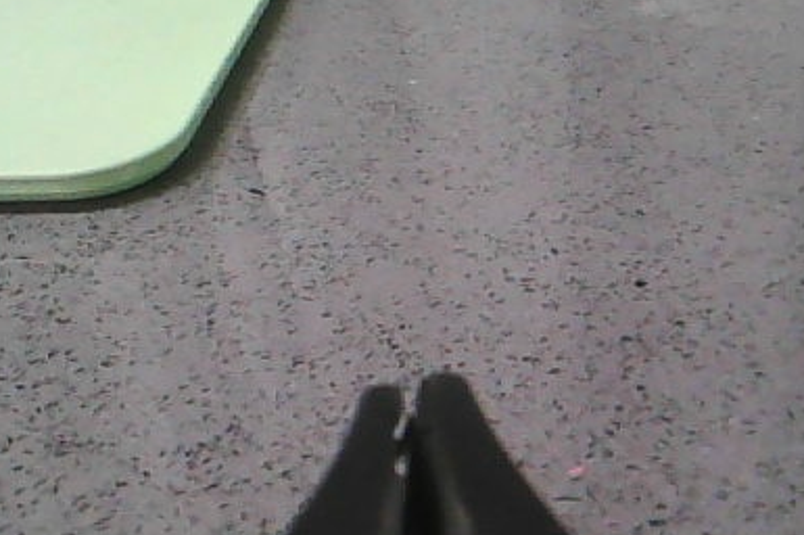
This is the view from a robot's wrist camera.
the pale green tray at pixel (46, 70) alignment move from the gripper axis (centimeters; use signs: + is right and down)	-15.2, 3.6
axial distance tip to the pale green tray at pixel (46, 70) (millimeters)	311
